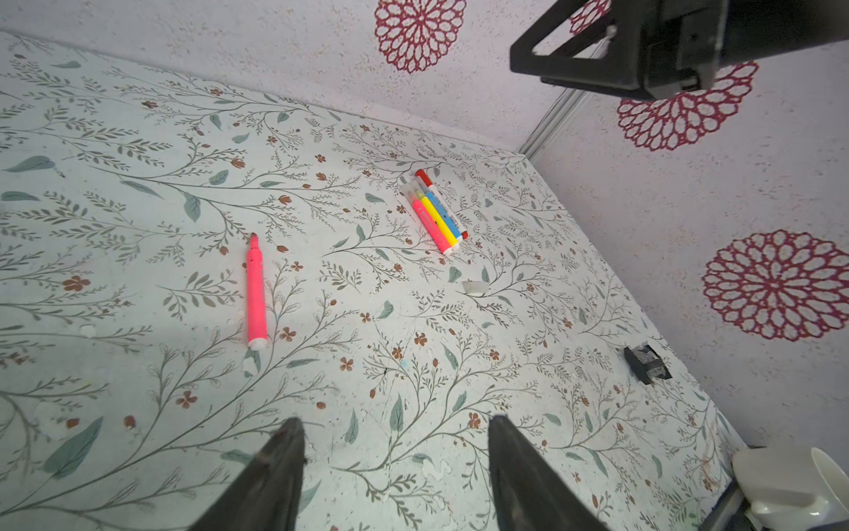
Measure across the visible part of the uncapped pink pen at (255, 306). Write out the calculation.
True size ≈ 11.8 cm
Edges: (252, 234), (258, 349)
Size in pixels = √((258 - 252)² + (349 - 234)²) = 115 px
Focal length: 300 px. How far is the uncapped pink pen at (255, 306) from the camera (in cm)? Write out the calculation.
Distance = focal length × true size / size in pixels = 300 × 11.8 / 115 = 30.8 cm
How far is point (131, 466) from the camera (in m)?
0.195
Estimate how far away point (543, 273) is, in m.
0.530
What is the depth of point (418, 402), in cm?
30.1
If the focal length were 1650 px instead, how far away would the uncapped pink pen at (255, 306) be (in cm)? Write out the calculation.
Distance = focal length × true size / size in pixels = 1650 × 11.8 / 115 = 169.3 cm
